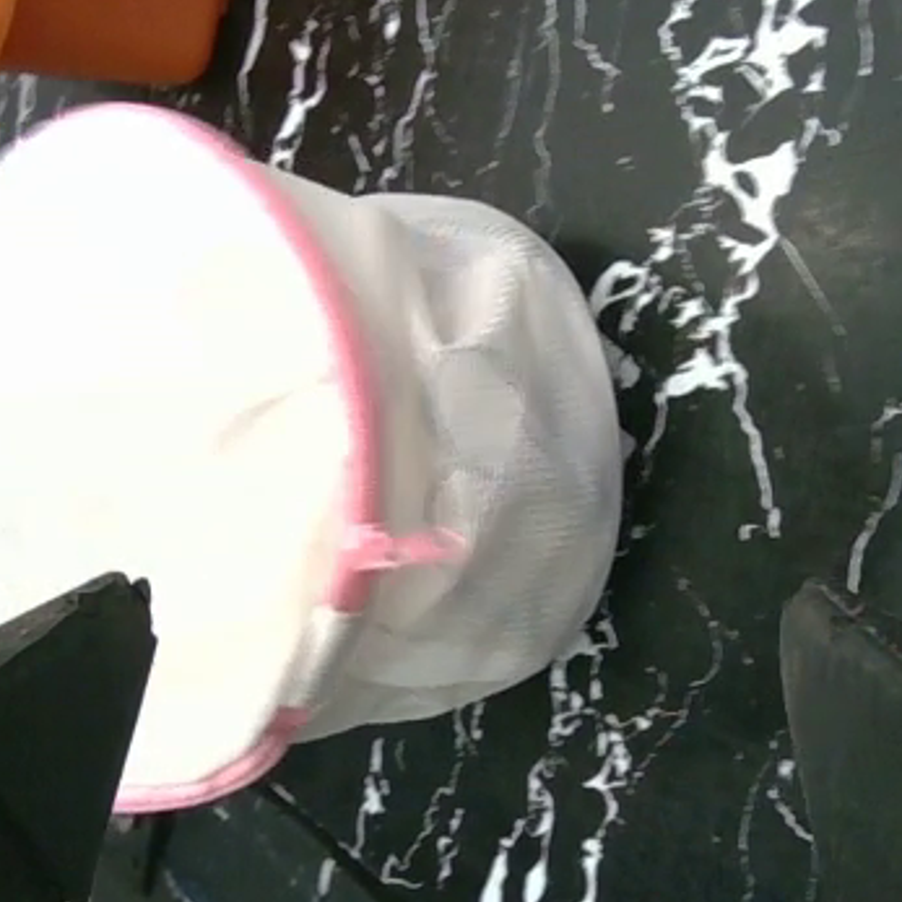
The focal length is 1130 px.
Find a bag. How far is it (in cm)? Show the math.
Position in the image: (271, 430)
Edge pixels: (155, 811), (340, 194)
Size in the image = √((340 − 155)² + (811 − 194)²) = 644 px
Actual size ≈ 13.7 cm
Depth = focal length × actual size ÷ size in the image = 1130 × 13.7 ÷ 644 = 24.0 cm
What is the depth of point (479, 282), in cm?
24.9
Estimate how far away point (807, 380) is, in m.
0.271
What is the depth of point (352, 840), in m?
0.392
